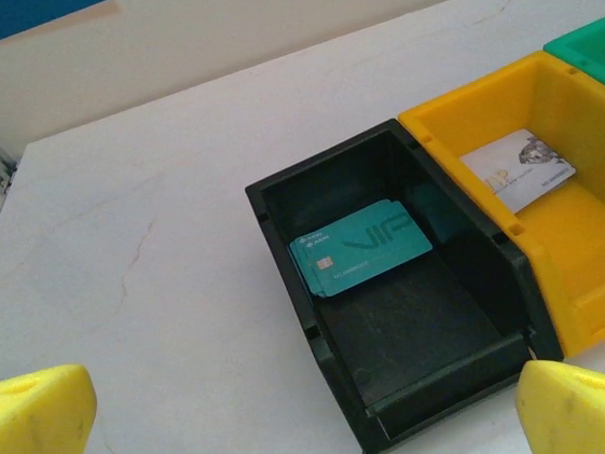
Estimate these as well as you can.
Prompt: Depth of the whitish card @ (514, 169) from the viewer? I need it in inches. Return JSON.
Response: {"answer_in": 12.9}

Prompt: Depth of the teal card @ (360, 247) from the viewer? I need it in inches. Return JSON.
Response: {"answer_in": 12.7}

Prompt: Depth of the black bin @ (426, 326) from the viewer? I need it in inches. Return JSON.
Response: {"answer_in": 11.2}

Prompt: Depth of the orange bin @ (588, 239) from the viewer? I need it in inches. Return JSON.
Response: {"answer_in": 11.4}

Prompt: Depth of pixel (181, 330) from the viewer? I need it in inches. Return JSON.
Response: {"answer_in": 13.1}

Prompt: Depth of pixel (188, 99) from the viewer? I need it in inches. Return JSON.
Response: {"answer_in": 21.2}

